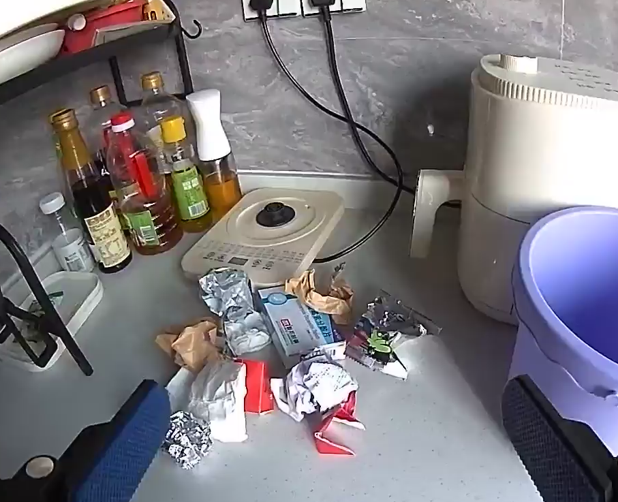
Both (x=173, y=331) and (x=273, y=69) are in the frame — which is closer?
(x=173, y=331)

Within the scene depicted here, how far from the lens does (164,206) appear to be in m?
0.60

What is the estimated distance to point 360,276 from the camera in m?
0.52

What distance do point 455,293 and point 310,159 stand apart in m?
0.31

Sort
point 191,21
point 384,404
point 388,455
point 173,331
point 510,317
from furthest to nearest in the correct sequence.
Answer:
point 191,21, point 173,331, point 510,317, point 384,404, point 388,455

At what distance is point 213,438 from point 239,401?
5.2 centimetres

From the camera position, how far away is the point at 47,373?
433 millimetres

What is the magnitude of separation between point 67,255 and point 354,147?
0.47m

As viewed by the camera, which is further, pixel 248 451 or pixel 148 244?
pixel 148 244

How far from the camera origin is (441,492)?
281 millimetres

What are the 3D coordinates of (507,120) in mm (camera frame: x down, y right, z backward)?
(-109, 161, -305)

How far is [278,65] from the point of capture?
22.54 inches

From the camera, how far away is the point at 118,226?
0.58m

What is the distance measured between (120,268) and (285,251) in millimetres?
269

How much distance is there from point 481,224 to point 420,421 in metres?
0.19

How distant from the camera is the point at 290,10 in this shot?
0.50 metres

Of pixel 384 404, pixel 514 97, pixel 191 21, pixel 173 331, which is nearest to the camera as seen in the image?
pixel 514 97

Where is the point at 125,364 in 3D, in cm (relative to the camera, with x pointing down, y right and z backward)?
(12.9, -21.3, -43.9)

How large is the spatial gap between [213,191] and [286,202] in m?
0.12

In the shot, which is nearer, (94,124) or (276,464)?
(276,464)

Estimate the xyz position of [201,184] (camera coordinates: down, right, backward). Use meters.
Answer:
(-0.103, -0.168, -0.632)

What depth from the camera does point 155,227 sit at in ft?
1.95

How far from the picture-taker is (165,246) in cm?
61.8
